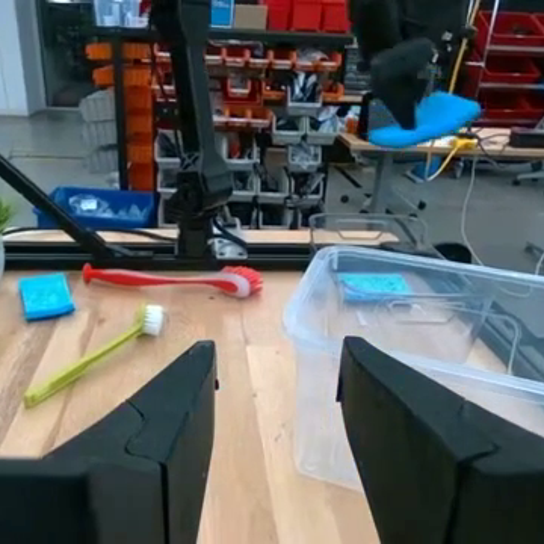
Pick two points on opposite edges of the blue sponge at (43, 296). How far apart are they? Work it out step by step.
Actual size: about 6.2 cm
Opposite edges: (21, 301), (68, 292)
Size in pixels = sqrt((68 - 21)^2 + (301 - 292)^2) = 48 px
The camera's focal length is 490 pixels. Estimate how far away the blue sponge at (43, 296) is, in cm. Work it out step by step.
Depth = focal length * actual size / size in pixels = 490 * 6.2 / 48 = 63.3 cm
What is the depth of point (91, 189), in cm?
262.3
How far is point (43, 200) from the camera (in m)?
0.712
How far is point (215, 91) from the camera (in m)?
2.279
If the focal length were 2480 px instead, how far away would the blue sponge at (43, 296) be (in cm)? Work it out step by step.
Depth = focal length * actual size / size in pixels = 2480 * 6.2 / 48 = 320.3 cm
